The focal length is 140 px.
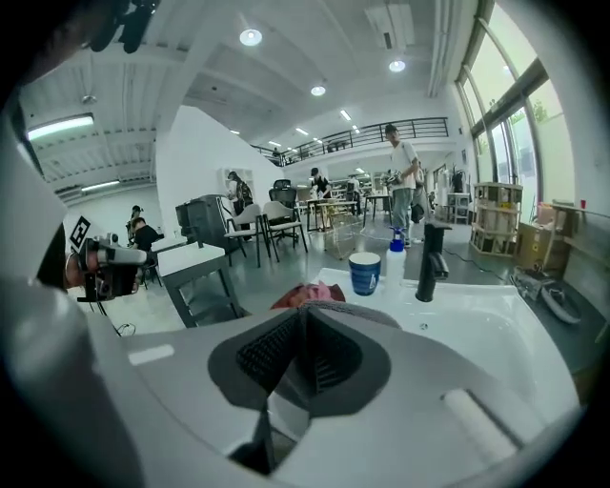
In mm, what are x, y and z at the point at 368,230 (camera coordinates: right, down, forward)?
(1405, -126, 3028)

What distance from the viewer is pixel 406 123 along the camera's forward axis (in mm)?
4032

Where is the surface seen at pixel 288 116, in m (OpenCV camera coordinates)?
(-0.823, -5.804, 5.768)

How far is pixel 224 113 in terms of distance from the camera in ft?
16.81

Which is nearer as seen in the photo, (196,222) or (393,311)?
(393,311)

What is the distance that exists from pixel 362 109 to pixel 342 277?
7.29 metres

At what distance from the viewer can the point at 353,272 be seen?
32.9cm

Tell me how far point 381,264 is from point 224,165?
4194 mm

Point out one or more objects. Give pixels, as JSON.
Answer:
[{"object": "white ceiling", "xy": [285, 71]}, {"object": "railed mezzanine", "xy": [381, 131]}]

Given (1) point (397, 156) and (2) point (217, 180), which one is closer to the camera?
(1) point (397, 156)

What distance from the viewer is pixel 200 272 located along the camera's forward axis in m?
0.73

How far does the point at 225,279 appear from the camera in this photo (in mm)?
861

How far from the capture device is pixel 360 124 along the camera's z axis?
5148mm

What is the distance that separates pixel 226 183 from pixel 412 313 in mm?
4106

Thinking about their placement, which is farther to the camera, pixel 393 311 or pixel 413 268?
pixel 413 268

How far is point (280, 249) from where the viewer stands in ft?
7.79

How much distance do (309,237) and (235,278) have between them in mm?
1757

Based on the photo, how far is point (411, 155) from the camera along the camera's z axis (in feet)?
4.37
